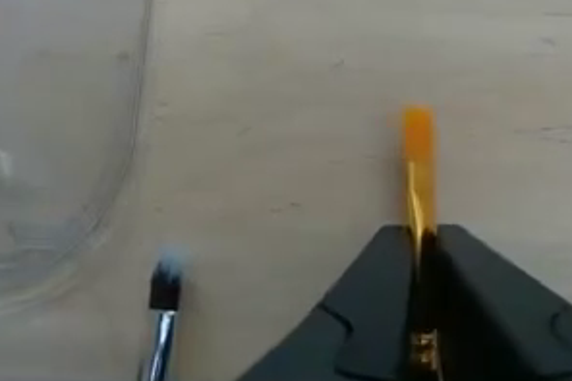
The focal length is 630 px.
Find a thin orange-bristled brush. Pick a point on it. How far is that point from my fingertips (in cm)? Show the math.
Where the fingertips would meet: pixel (423, 251), depth ~ 11.0 cm
Thin orange-bristled brush: pixel (418, 115), depth ~ 11.0 cm
Forward = object depth - fingertip depth = 11.0 - 11.0 = 0.0 cm
Right of the fingertips ~ -0.1 cm
Down from the fingertips ~ -2.4 cm
Total distance = sqrt(forward**2 + right**2 + down**2) = sqrt(0.0**2 + (-0.1)**2 + (-2.4)**2) = 2.4 cm
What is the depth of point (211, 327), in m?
0.10
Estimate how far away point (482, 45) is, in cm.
11.3
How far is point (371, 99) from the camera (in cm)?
11.1
